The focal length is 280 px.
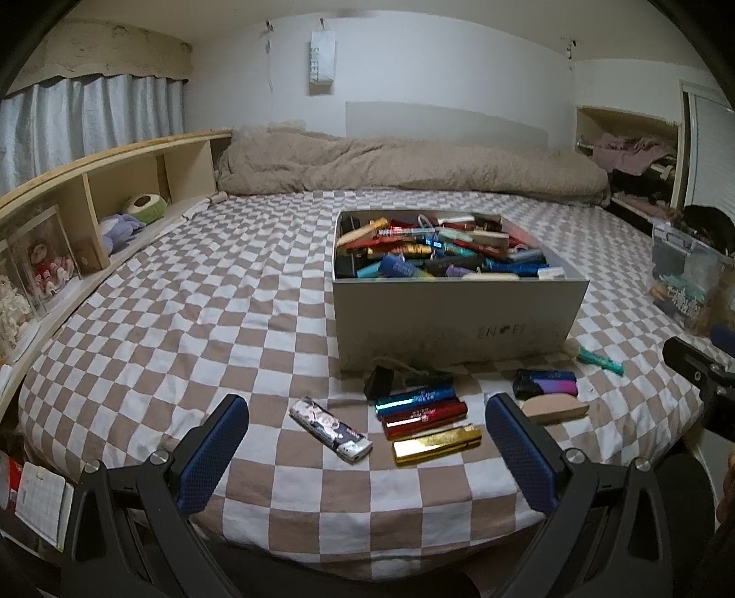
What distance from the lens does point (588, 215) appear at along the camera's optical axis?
92.1cm

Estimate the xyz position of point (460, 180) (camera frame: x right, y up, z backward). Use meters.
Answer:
(0.394, 0.553, -1.021)

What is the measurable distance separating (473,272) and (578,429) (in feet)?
0.68

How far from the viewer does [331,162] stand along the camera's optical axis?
1043mm

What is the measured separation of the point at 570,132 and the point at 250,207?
183.2cm

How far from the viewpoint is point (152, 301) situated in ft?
1.27

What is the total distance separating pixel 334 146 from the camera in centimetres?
104.6

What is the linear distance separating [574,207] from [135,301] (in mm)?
1622

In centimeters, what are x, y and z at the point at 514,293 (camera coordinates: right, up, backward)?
(15.2, 2.2, -25.9)

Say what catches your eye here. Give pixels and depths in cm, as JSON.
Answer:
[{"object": "shoe box", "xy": [455, 322], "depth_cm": 27.7}]

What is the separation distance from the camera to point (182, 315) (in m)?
0.36

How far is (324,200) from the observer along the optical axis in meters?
0.92

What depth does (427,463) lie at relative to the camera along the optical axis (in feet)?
0.68

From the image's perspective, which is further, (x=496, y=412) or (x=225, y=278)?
(x=225, y=278)

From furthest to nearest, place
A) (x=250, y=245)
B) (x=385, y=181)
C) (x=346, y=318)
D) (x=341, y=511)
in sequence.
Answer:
(x=385, y=181) → (x=250, y=245) → (x=346, y=318) → (x=341, y=511)

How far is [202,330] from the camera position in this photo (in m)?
0.34

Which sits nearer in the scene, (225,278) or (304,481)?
(304,481)

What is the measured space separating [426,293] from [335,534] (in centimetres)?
22.0
